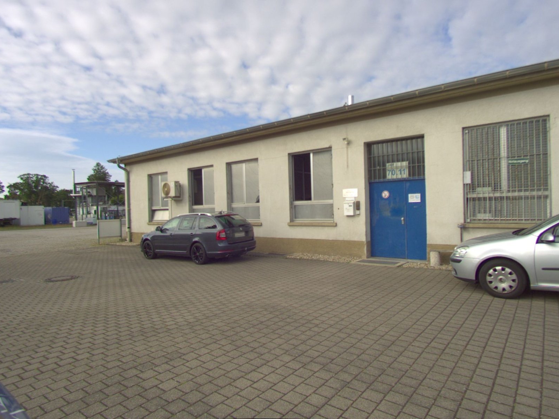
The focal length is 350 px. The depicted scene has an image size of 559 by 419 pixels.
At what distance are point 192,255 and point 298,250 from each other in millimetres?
3360

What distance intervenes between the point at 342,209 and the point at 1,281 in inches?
390

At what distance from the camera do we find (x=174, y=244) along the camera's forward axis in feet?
34.5

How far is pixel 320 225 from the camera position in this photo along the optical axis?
10924 millimetres

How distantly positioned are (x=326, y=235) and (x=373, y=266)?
1.88m

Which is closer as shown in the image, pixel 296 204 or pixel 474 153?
pixel 474 153

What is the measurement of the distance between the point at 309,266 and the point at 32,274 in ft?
27.9

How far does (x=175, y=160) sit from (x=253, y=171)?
4420mm

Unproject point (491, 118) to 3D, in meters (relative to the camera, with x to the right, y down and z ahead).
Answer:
(4.79, -2.01, 8.08)

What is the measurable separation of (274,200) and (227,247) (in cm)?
284

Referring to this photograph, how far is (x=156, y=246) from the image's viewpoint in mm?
11137

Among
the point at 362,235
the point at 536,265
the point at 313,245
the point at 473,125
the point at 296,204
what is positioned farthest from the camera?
the point at 296,204

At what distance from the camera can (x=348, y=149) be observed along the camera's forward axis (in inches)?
401

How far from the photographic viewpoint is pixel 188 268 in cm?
1030

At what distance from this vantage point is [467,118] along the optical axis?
8368 mm

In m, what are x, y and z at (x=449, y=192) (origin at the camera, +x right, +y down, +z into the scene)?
(4.09, -0.39, 8.60)

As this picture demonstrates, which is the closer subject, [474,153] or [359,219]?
[474,153]

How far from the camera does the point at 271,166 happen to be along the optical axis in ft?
38.9

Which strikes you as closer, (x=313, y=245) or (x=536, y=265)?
(x=536, y=265)

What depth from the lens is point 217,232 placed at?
31.9 feet

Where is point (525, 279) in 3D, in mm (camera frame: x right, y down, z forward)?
(3718, 1030, 5437)

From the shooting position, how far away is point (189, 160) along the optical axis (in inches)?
571

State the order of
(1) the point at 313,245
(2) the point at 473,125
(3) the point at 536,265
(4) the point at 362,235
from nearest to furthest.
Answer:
(3) the point at 536,265
(2) the point at 473,125
(4) the point at 362,235
(1) the point at 313,245
